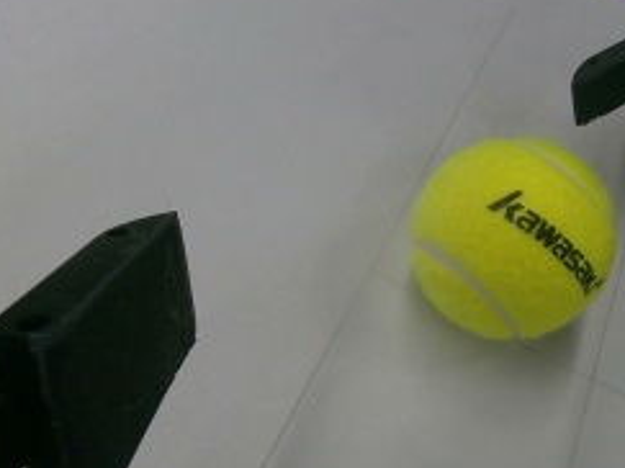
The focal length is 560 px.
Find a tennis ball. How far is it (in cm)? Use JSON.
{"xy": [513, 214], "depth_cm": 15.8}
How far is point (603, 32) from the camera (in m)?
0.316
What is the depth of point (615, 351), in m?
0.217
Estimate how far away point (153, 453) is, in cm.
16.7
